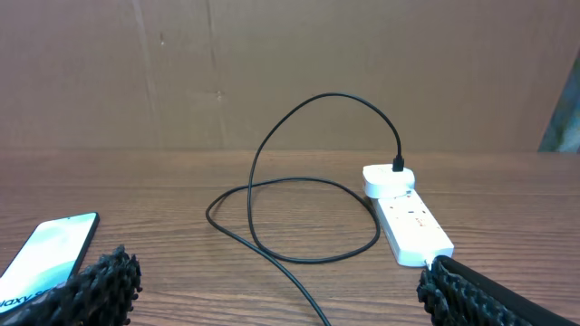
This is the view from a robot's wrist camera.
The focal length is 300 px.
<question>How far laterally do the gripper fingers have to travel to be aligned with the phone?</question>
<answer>Left: 28.3 cm</answer>
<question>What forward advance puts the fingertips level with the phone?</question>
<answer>18.8 cm</answer>
